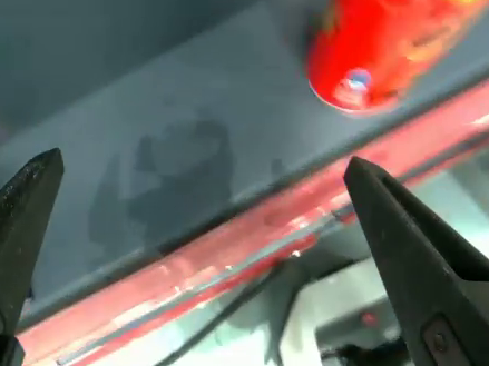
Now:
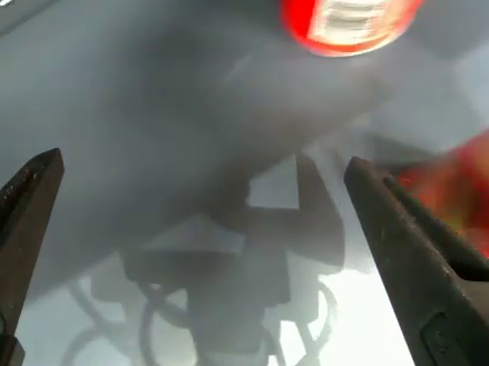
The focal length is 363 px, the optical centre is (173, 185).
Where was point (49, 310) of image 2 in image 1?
[88, 114]
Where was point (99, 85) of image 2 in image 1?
out of view
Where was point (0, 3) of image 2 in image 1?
out of view
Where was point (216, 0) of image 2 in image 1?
out of view
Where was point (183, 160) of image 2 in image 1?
[186, 15]
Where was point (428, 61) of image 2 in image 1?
out of view
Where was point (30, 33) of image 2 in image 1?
out of view
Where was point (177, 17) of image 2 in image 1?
out of view
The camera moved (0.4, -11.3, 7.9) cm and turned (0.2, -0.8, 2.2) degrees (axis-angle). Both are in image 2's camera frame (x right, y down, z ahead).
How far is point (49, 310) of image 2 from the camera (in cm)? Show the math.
In image 1: (88, 114)
Lens distortion: small
Corrected for the turn = (88, 114) rotated by (-0.2, 0.8, -2.2) degrees = (91, 119)
Parallax in y = 119 − 310 = -191 px
Pixels from centre = 119 − 185 = -66 px
Depth = (focal length × move down − pixels from centre × move ahead) / parallax = (363 × (-11.3) − (-66) × 7.9) / (-191) = (-4101.9 − (-521.4)) / (-191) = -3580.5 / (-191) = 18.7 cm
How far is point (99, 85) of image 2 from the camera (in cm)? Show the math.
In image 1: out of view, so can't triangulate
Estimated depth ≈ 20.5 cm
